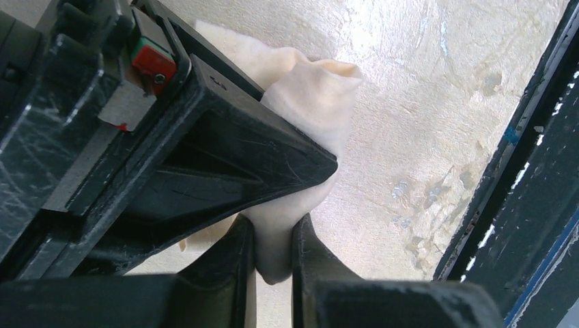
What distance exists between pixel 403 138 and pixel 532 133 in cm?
8.5

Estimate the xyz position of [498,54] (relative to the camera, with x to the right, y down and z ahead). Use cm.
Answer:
(10.9, -5.9, 15.5)

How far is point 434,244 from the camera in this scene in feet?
0.65

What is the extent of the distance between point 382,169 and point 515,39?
97 mm

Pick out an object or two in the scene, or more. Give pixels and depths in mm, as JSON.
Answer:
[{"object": "underwear", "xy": [310, 96], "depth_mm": 109}]

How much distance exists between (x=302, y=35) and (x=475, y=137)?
118mm

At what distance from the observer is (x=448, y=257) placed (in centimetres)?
20.4

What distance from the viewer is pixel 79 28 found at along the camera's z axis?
0.06 metres

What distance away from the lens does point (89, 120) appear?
6.0 centimetres

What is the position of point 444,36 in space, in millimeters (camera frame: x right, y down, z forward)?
(76, -65, 147)

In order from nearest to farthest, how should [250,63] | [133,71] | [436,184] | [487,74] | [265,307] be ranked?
[133,71] → [265,307] → [250,63] → [487,74] → [436,184]

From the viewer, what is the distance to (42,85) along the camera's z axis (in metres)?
0.05

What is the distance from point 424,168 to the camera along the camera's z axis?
173 mm

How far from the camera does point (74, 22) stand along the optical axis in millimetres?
63

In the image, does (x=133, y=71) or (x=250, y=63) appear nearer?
(x=133, y=71)

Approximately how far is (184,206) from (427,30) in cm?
13.8

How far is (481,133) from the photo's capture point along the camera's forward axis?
171mm

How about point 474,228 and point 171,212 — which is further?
point 474,228
